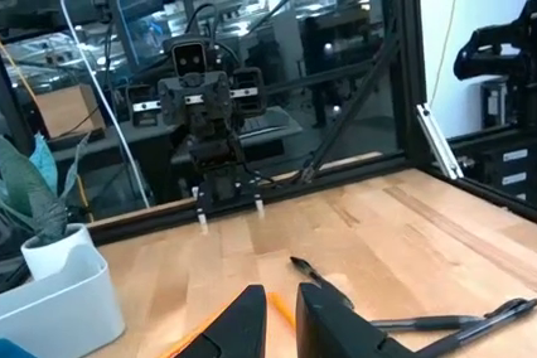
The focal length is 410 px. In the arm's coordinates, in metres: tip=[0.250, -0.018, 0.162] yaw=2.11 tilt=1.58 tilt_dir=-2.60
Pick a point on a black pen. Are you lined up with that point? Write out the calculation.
Black pen: at (516, 308)
Where the gripper would land, going straight down: below the image
Offset right in the image ≈ 0.181 m
Offset up in the image ≈ 0.199 m
Image right, in the arm's axes = (cos(yaw), sin(yaw)) = (cos(2.11), sin(2.11)) = (-0.513, 0.858)
Image up, in the arm's axes = (-sin(yaw), cos(yaw)) = (-0.858, -0.513)
Move = offset right * image right + offset up * image up = 0.181 * (-0.513, 0.858) + 0.199 * (-0.858, -0.513) = (-0.264, 0.053) m
Target = tip + move = (0.250, -0.018) + (-0.264, 0.053) = (-0.014, 0.035) m
Length of the move = sqrt((-0.264)^2 + 0.053^2) = 0.269 m
Lined up (within 0.02 m)? 0.269 >= 0.02, so no
